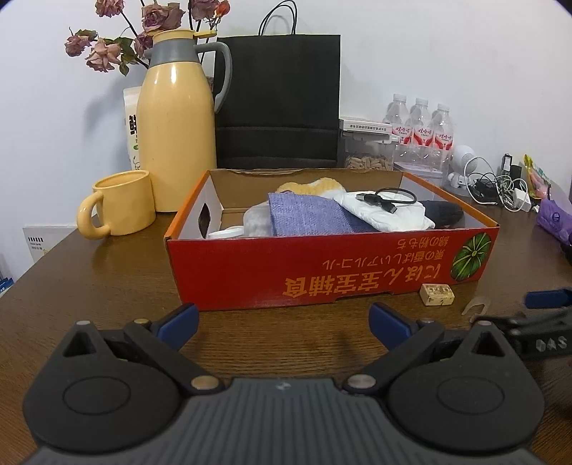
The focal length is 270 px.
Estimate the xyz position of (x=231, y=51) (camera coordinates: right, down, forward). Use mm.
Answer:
(-104, -372, 429)

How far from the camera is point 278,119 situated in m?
0.48

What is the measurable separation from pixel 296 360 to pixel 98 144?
30.74 inches

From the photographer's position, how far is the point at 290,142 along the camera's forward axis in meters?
0.50

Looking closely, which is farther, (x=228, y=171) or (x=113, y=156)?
(x=113, y=156)

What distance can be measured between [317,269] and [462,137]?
66.2 centimetres

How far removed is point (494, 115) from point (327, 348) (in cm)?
80.1

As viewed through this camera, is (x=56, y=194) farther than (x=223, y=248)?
Yes

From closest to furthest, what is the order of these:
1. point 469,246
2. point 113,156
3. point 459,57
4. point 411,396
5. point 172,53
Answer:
point 411,396 < point 469,246 < point 172,53 < point 459,57 < point 113,156

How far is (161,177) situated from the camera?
37.9cm

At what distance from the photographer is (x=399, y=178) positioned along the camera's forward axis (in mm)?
415

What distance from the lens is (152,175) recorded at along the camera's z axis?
37.8 centimetres

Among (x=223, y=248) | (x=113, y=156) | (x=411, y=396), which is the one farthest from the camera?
(x=113, y=156)

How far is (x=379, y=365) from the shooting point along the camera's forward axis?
0.07m

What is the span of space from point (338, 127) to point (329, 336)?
0.41m

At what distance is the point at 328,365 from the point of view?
168mm

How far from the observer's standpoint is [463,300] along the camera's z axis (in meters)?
0.22

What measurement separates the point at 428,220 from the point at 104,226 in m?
0.41

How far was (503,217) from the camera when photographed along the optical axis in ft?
1.48

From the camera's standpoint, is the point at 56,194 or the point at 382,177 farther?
the point at 56,194

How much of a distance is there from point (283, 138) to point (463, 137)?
503mm

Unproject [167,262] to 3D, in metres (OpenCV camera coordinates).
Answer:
(-0.131, 0.027, 0.281)

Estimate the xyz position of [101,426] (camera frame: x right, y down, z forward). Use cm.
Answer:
(-3.8, 3.9, 3.6)
